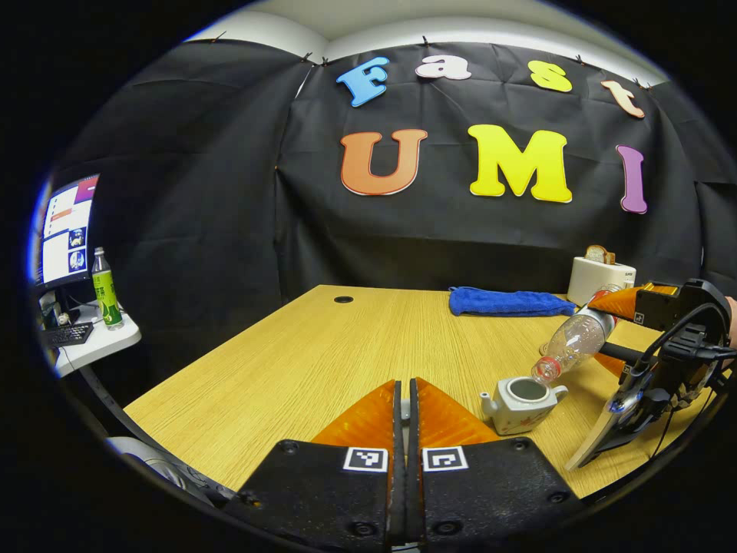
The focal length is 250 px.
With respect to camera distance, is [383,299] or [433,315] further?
[383,299]

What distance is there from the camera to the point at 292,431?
19.8cm

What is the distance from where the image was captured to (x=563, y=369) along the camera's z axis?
0.539 feet

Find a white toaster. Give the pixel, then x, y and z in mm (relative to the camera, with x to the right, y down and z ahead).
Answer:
(600, 278), at (570, 1, 405)

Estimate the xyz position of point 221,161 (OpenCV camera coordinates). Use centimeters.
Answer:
(-49.0, -41.1, 60.1)

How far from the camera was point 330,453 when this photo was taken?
6.7 cm

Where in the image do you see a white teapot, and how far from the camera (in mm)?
(525, 403), 158 mm

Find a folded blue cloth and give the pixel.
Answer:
(506, 302)

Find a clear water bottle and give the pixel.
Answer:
(575, 342)

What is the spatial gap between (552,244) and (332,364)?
701 millimetres

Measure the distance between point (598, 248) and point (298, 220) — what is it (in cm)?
97.4

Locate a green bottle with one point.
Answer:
(103,288)

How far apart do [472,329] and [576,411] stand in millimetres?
299

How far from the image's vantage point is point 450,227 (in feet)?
2.245

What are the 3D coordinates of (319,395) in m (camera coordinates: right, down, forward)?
(-0.066, 0.164, 0.266)

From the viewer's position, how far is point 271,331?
45.0cm

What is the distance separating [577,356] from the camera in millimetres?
160

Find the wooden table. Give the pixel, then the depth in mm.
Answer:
(318, 353), 374 mm

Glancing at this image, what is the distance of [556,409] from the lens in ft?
0.606

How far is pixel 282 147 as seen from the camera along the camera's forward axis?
79.5cm

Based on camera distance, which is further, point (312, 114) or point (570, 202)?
point (312, 114)

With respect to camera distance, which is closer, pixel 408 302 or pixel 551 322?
pixel 551 322

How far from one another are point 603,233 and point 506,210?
14.50 inches
